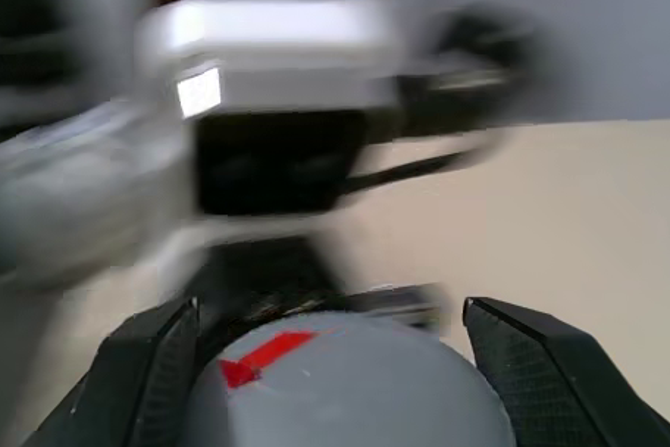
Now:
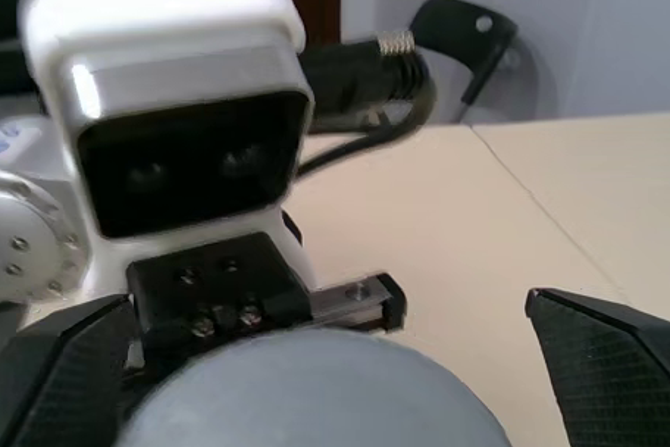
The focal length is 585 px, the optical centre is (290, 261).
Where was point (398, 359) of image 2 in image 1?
moved
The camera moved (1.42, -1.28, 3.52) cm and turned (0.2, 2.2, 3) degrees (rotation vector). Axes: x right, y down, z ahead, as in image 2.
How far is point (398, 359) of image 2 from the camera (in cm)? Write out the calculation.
Match in image 1: it moved, so can't triangulate
Estimated depth ~ 8.2 cm
